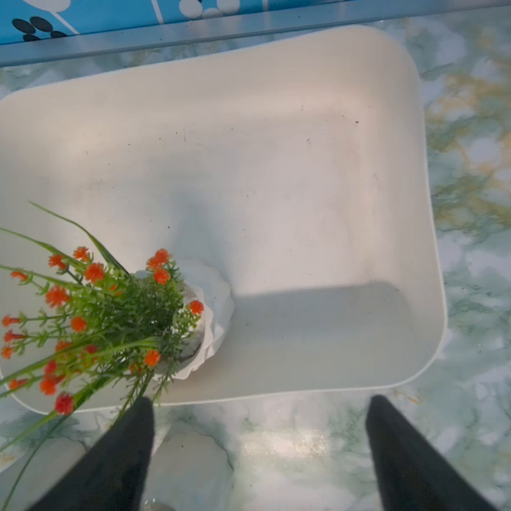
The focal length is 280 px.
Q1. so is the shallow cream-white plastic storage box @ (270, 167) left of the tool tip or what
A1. no

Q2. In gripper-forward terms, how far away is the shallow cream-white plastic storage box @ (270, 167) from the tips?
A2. Still 9.3 inches.

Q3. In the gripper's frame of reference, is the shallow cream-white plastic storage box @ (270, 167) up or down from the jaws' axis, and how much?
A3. About 1.1 inches up.

